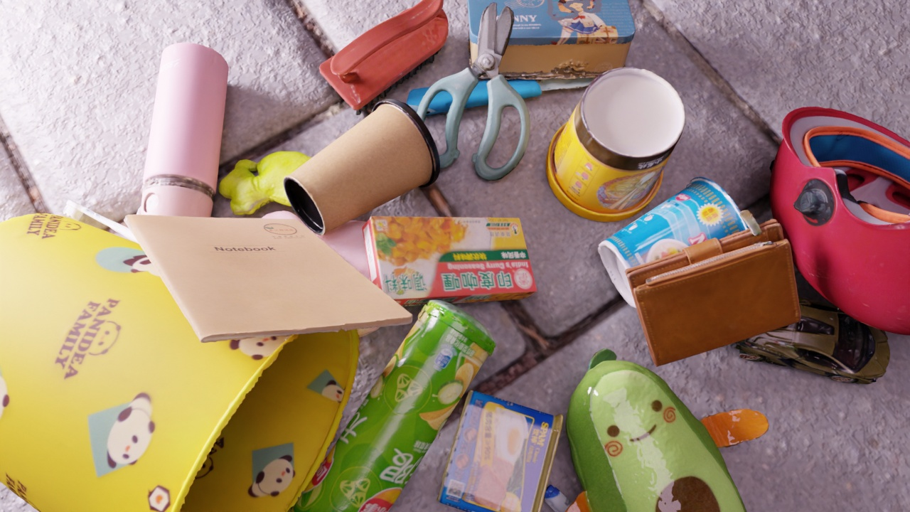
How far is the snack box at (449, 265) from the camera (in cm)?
59.7
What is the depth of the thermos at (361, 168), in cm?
60.9
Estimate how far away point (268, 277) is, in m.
0.483
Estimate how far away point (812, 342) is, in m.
0.586
